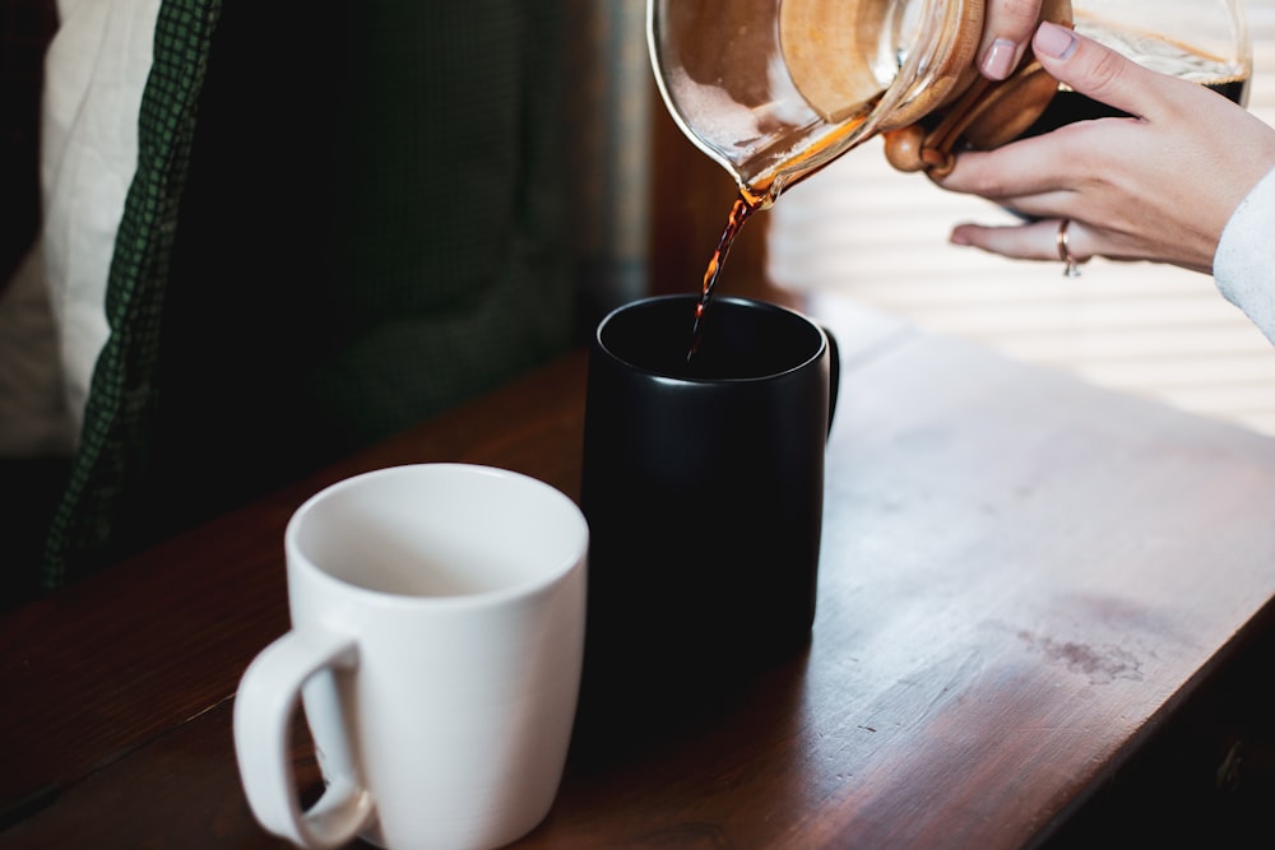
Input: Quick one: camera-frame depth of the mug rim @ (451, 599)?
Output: about 21.4 inches
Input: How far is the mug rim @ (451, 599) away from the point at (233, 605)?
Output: about 7.4 inches
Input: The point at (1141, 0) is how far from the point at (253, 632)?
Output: about 15.4 inches
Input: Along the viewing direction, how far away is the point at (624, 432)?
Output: about 24.6 inches
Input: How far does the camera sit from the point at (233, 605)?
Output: about 27.8 inches
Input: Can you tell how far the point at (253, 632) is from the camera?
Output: about 27.2 inches
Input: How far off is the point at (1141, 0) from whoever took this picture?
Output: about 28.0 inches
